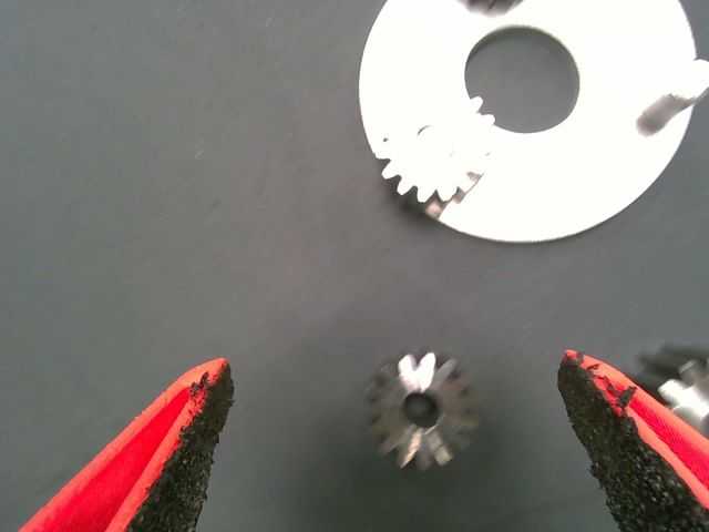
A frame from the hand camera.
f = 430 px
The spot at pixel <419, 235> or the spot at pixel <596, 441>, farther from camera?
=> spot at pixel <419, 235>
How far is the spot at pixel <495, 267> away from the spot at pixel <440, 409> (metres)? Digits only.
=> 0.064
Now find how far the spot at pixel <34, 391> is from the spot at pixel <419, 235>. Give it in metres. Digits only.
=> 0.193
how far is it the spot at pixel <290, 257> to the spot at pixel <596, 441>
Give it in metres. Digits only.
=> 0.133
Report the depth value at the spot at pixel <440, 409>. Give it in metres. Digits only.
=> 0.175
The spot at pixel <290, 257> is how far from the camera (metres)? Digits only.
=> 0.185
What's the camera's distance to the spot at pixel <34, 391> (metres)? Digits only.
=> 0.198
